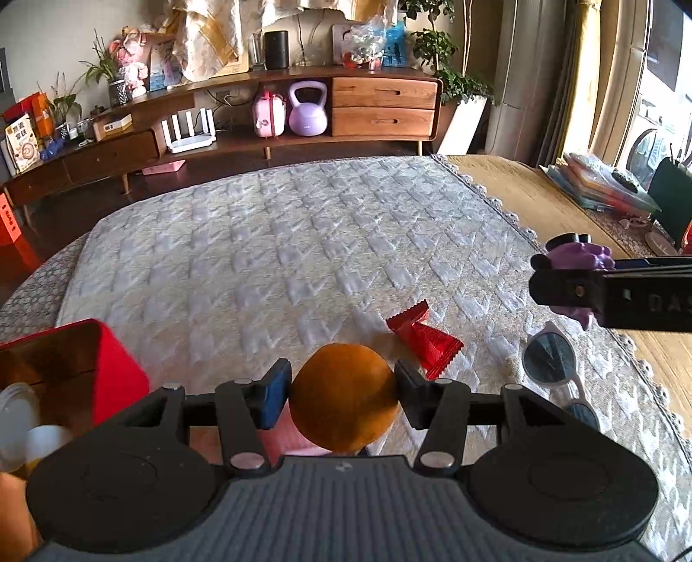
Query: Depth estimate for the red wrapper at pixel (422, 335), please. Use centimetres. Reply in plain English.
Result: I'd estimate 21.5 cm.
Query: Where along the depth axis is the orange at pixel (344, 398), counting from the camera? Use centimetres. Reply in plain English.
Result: I'd estimate 12.3 cm.
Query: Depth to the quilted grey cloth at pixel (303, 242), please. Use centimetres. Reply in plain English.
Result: The camera is 31.3 cm from the quilted grey cloth at pixel (303, 242).
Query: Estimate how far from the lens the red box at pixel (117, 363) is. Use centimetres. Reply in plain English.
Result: 15.8 cm.
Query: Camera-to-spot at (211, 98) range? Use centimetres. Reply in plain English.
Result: 140.1 cm from the camera.
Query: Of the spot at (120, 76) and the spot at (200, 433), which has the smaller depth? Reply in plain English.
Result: The spot at (200, 433) is in front.
